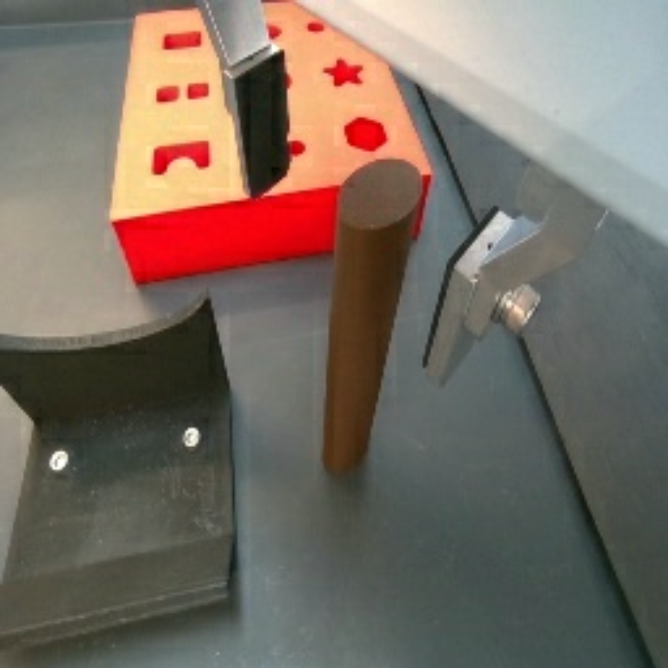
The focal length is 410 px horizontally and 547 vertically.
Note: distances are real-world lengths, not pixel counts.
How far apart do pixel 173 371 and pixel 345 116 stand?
0.668 feet

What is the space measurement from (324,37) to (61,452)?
0.342 m

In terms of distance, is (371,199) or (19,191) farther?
(19,191)

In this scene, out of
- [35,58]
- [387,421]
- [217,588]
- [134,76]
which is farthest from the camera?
[35,58]

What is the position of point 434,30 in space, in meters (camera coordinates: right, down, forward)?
(0.019, -0.041, 0.073)

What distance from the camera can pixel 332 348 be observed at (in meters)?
0.174

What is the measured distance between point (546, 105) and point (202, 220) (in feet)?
0.835

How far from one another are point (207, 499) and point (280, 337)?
0.098 m

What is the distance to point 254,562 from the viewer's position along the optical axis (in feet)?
0.735

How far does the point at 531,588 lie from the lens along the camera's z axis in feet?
0.730

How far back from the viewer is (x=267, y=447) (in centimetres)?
25.4

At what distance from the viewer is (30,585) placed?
203 millimetres

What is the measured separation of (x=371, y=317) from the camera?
0.154 m

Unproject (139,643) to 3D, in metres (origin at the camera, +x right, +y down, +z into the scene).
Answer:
(-0.095, 0.118, 0.204)

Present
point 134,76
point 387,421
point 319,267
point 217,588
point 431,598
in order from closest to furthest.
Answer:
point 217,588, point 431,598, point 387,421, point 319,267, point 134,76

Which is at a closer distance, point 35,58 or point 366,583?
point 366,583

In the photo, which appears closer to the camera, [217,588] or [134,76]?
[217,588]

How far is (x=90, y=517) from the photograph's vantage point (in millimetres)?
224

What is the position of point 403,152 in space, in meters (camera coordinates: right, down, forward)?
(0.059, -0.104, 0.310)

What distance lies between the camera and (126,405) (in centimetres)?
25.2

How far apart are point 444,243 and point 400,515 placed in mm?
178

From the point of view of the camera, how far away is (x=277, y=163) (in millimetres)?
167

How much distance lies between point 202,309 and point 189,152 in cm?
14.1
